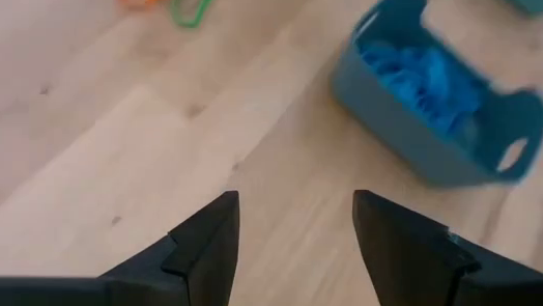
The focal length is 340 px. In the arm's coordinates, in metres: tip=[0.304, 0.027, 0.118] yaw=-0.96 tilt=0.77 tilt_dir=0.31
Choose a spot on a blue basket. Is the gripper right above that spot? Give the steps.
Blue basket: pixel (455, 160)
Spot straight below the gripper: (227, 247)
Gap right in the image ~ 0.141 m
Gap up in the image ~ 0.054 m
Image right, in the arm's axes = (cos(yaw), sin(yaw)) = (cos(-0.96), sin(-0.96)) = (0.574, -0.819)
Image up, in the arm's axes = (-sin(yaw), cos(yaw)) = (0.819, 0.574)
Move = gap right * image right + gap up * image up = 0.141 * (0.574, -0.819) + 0.054 * (0.819, 0.574) = (0.125, -0.084) m
New position = tip + move = (0.304, 0.027) + (0.125, -0.084) = (0.429, -0.057) m
Length of the move = sqrt(0.125**2 + (-0.084)**2) = 0.151 m
Lined up (within 0.02 m)? 0.151 >= 0.02, so no
